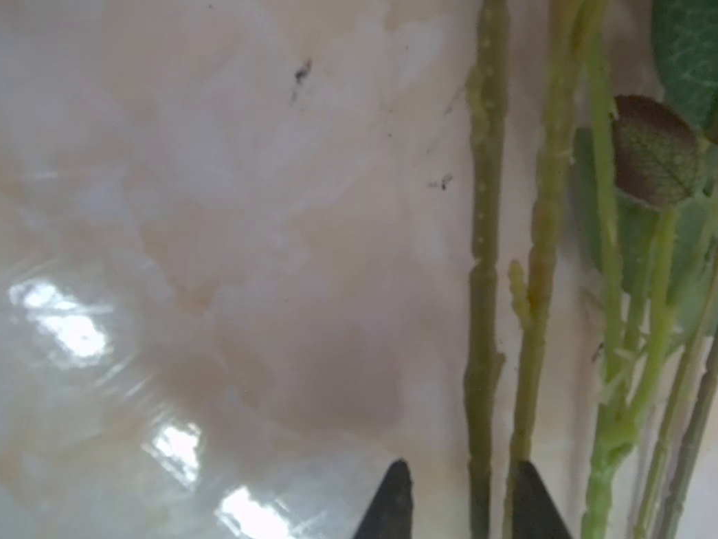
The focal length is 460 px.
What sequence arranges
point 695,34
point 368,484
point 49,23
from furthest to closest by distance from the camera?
point 368,484 → point 49,23 → point 695,34

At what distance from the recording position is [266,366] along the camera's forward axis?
107 millimetres

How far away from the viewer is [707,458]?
0.124 metres

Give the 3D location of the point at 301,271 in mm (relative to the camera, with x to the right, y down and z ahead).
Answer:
(-11, 0, 103)

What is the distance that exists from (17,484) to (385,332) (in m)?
0.073

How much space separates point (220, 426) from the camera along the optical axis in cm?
10.8

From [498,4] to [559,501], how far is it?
4.68 inches

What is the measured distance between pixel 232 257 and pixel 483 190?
5.5 centimetres

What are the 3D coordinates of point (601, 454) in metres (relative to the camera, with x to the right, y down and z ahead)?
(0.057, 0.041, 0.103)

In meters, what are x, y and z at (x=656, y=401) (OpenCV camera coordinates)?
(0.083, 0.035, 0.118)

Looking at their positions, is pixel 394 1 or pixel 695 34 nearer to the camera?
pixel 695 34

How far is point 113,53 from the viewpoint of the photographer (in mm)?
92

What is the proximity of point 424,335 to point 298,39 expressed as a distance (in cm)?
6.5

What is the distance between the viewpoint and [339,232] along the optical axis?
10.2 centimetres

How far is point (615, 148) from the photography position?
89mm

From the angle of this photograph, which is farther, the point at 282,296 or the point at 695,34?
the point at 282,296

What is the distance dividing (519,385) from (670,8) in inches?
3.32

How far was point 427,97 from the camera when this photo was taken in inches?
3.82

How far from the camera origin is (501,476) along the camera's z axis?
117 millimetres

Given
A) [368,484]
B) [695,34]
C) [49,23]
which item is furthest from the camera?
[368,484]

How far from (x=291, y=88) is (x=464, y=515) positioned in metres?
0.103

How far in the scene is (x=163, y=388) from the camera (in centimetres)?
10.6
